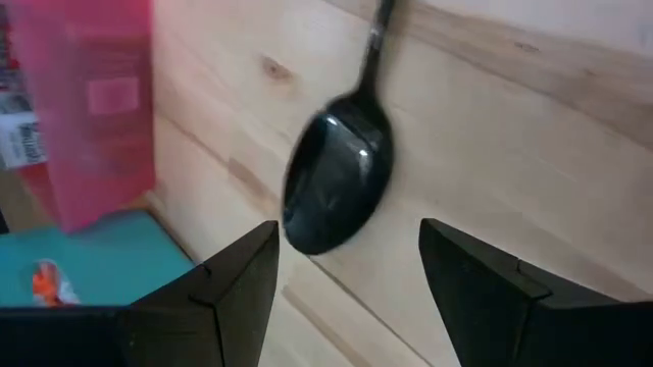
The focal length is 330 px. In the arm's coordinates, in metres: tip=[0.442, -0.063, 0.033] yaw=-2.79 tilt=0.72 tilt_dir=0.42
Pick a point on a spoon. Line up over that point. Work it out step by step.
Spoon: pixel (337, 174)
Where the gripper would land: (413, 199)
Error right in the image ~ -0.024 m
Error up in the image ~ 0.010 m
Image right, in the arm's axes = (cos(yaw), sin(yaw)) = (cos(-2.79), sin(-2.79)) = (-0.939, -0.344)
Image up, in the arm's axes = (-sin(yaw), cos(yaw)) = (0.344, -0.939)
Move = error right * image right + error up * image up = -0.024 * (-0.939, -0.344) + 0.010 * (0.344, -0.939) = (0.026, -0.001) m
Goal = tip + move = (0.442, -0.063) + (0.026, -0.001) = (0.468, -0.064) m
Length of the move = sqrt(0.026**2 + (-0.001)**2) = 0.026 m
Lined up before moving (within 0.02 m)? 0.026 >= 0.02, so no
